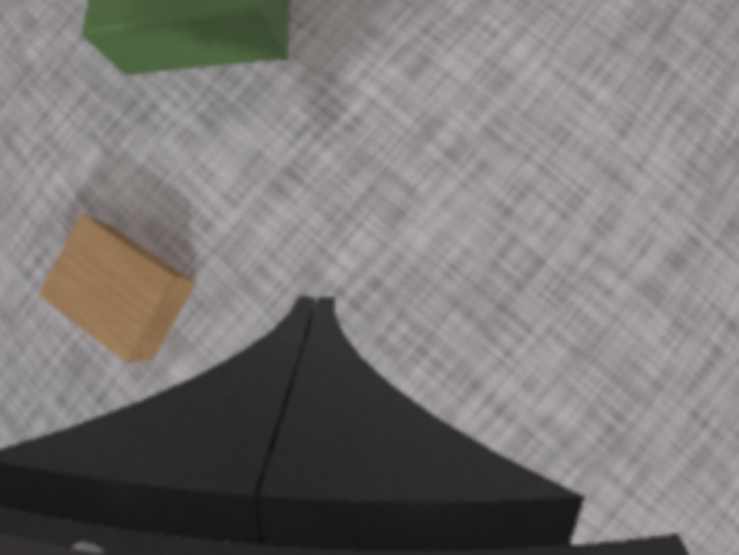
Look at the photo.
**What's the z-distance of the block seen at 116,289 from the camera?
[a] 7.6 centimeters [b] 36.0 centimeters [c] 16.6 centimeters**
[c]

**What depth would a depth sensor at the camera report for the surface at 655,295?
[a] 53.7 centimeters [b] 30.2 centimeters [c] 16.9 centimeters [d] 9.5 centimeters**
[c]

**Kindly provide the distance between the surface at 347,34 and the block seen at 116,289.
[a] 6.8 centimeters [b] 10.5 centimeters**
[b]

